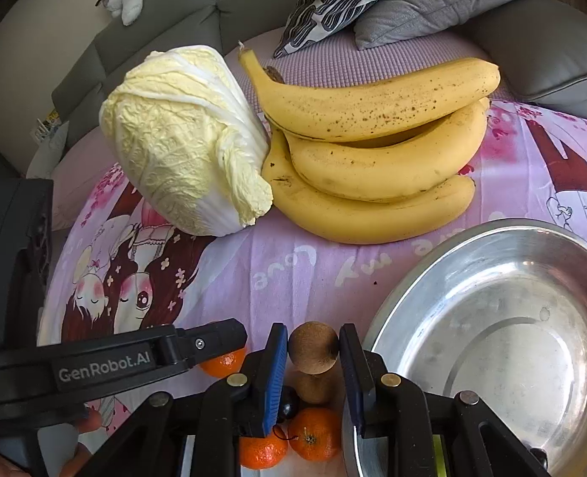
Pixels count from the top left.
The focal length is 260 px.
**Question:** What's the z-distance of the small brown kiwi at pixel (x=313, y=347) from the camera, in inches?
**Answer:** 4.3 in

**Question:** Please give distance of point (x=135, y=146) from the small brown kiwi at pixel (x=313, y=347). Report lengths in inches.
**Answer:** 5.7 in

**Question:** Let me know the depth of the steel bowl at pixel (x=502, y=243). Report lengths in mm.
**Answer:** 132 mm

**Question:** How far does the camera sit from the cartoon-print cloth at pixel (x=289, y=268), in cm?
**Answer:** 20.4 cm

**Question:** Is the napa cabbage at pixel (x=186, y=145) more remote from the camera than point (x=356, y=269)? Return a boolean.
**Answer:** False

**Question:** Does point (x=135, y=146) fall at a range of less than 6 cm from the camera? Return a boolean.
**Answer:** False

